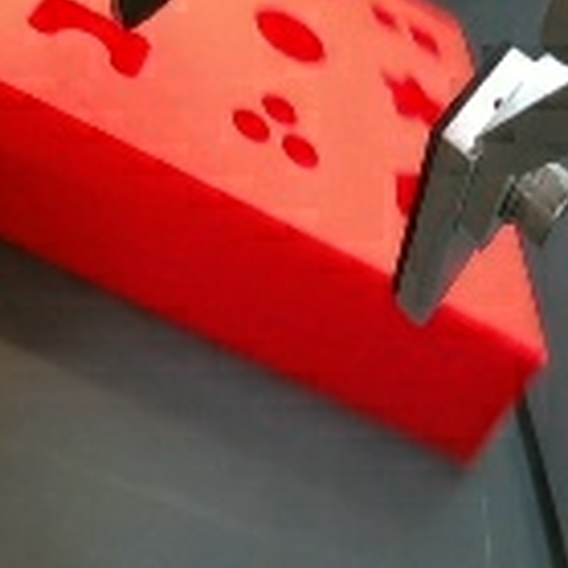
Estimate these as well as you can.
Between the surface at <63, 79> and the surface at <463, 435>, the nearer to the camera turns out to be the surface at <63, 79>.
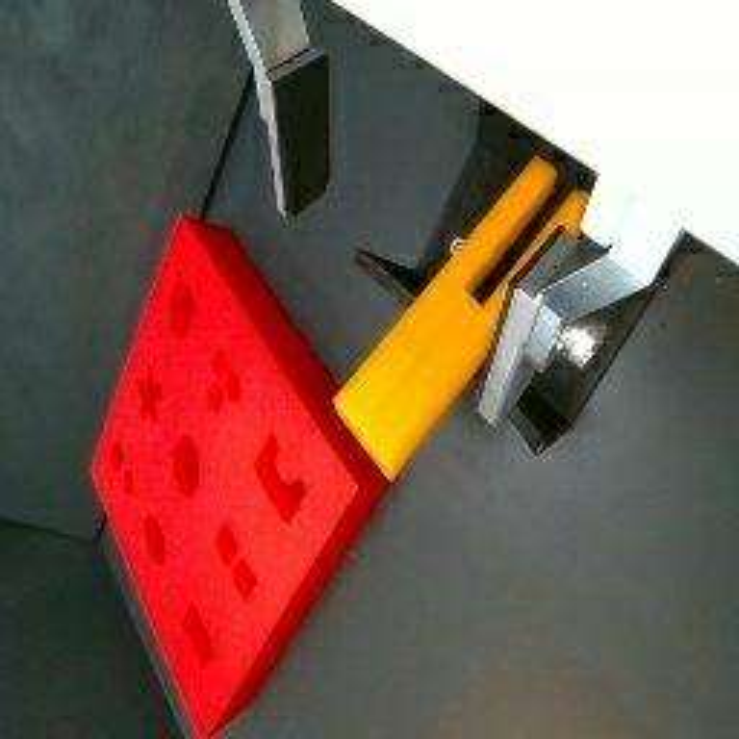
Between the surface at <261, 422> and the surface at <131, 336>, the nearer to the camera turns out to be the surface at <261, 422>.
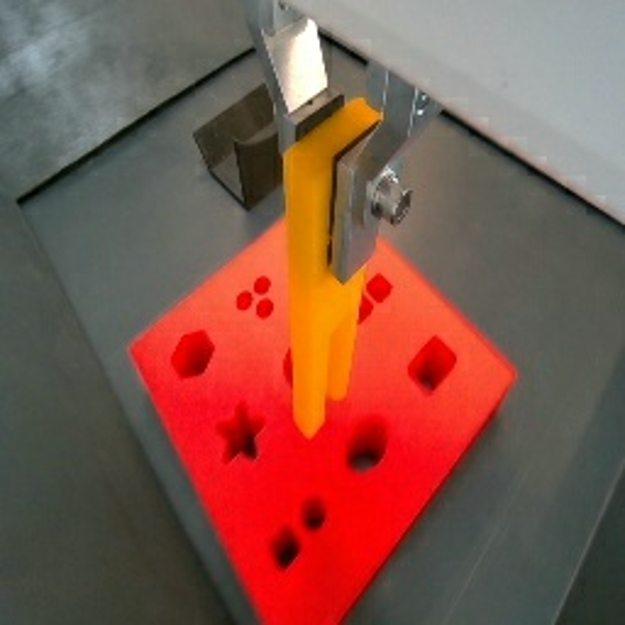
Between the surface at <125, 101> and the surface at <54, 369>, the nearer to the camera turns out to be the surface at <54, 369>.
